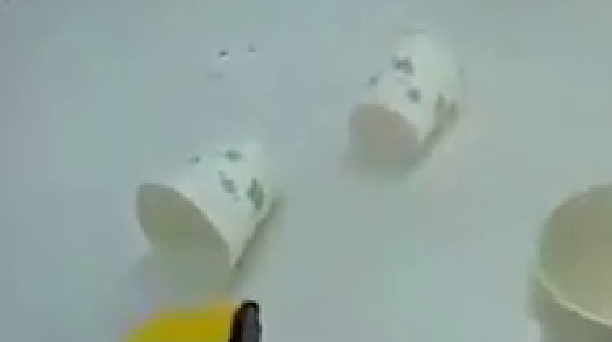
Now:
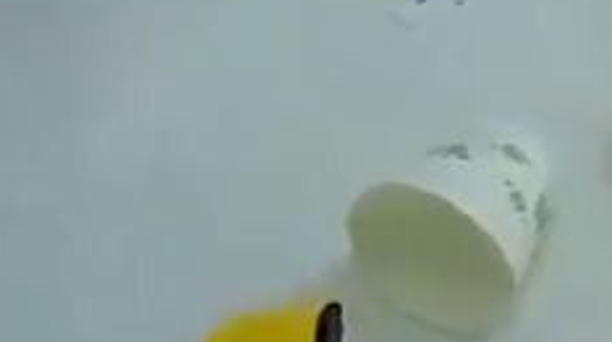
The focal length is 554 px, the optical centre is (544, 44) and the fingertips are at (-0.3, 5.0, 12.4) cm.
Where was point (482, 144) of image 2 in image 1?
[211, 152]
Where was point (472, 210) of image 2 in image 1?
[192, 195]
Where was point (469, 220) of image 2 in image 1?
[190, 202]
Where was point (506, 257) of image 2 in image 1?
[214, 222]
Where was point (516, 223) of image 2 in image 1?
[229, 202]
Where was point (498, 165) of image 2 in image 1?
[218, 164]
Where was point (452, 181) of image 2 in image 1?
[182, 178]
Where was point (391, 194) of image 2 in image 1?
[148, 191]
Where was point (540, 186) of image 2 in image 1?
[252, 175]
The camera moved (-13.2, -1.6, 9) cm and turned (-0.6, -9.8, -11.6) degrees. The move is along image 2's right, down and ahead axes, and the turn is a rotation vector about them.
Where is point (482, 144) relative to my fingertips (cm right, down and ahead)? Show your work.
In image 1: (211, 152)
Lens distortion: too large to triangulate
Depth by eye ≈ 23.3 cm
Right of the camera = (x − centre x) × depth ÷ focal length = (482 − 544) × 23.3 ÷ 554 = -2.6 cm
Down from the camera = (y − centre y) × depth ÷ focal length = (144 − 44) × 23.3 ÷ 554 = 4.2 cm
From the fingertips = (right, down, depth) − fingertips = (-2.6, 4.2, 23.3) − (-0.3, 5.0, 12.4) = (-2.3, -0.8, 10.9) cm
Is that point where the fingertips would close? no
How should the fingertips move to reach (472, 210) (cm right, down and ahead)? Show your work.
In image 1: (192, 195)
Lens distortion: too large to triangulate
Depth by eye ≈ 18.5 cm
Right of the camera ≈ -2.5 cm
Down from the camera ≈ 5.8 cm
From the fingertips = (right, down, depth) − fingertips = (-2.5, 5.8, 18.5) − (-0.3, 5.0, 12.4) = (-2.2, 0.8, 6.1) cm
Is that point where the fingertips would close? no
